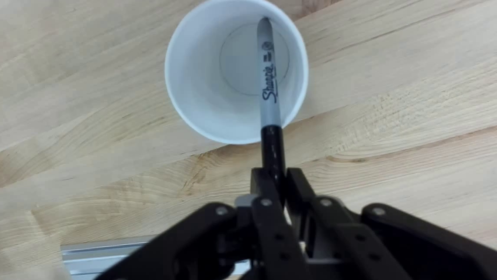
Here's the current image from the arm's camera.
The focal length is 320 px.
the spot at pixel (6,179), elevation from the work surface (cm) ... 0.0
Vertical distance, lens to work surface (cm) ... 30.1
